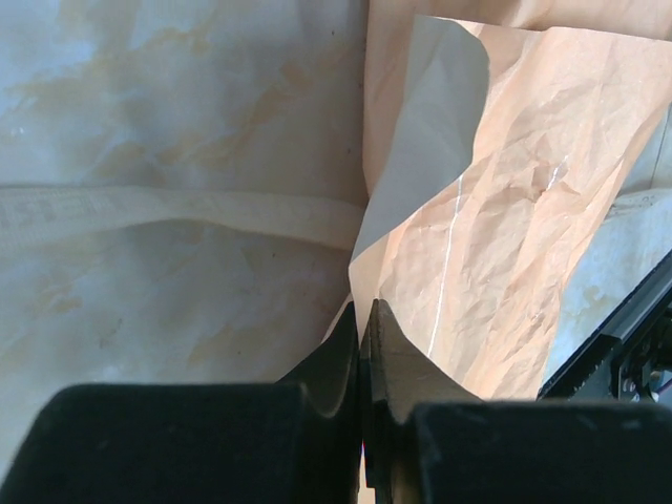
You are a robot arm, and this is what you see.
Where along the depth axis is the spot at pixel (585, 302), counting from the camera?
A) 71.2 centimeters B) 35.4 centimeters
B
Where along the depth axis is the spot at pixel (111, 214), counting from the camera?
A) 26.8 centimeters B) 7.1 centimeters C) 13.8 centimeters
C
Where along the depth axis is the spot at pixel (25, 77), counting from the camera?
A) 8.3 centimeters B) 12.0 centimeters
B
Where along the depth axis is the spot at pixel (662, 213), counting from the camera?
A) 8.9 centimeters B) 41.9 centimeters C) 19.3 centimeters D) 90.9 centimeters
B
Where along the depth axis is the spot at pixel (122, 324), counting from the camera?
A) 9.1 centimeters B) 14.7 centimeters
B
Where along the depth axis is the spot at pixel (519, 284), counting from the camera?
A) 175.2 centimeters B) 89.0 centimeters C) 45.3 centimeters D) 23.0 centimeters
D
